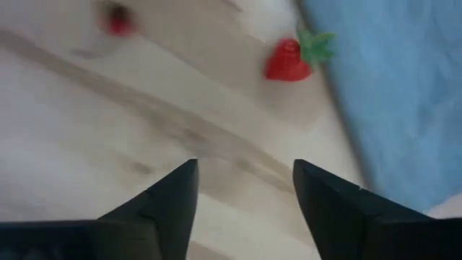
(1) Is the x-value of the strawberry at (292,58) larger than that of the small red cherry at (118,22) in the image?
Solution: yes
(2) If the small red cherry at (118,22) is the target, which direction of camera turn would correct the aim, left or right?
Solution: left
